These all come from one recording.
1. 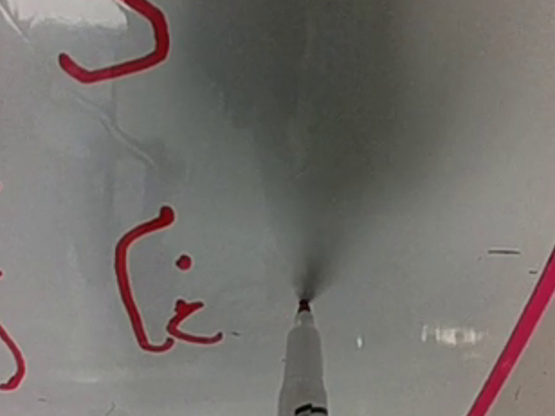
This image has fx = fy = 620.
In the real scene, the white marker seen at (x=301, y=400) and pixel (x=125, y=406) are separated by 8.9cm, point to point.
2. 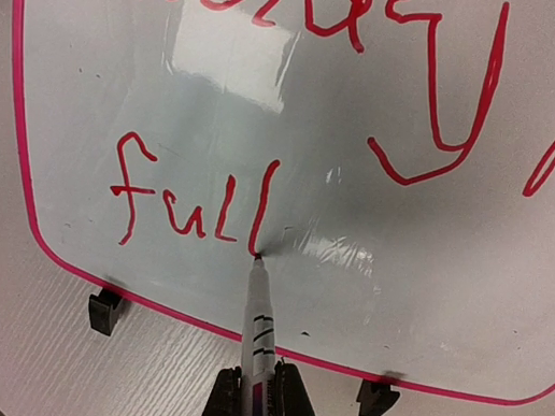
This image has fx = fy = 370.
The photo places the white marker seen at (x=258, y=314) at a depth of 11.5cm.
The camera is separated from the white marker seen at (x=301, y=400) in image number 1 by 11.6cm.
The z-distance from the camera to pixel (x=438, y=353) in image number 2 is 17.8cm.
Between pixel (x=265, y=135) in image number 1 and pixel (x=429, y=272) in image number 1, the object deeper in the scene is pixel (x=429, y=272) in image number 1.
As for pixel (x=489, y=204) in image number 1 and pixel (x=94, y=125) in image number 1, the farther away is pixel (x=489, y=204) in image number 1.
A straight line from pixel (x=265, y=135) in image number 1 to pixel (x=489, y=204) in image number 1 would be 5.8cm long.
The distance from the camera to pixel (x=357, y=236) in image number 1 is 14.7cm.
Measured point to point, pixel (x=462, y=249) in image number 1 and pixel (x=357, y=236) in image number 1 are 2.8cm apart.
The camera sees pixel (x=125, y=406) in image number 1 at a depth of 18.4cm.
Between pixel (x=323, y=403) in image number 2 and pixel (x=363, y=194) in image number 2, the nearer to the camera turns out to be pixel (x=363, y=194) in image number 2.
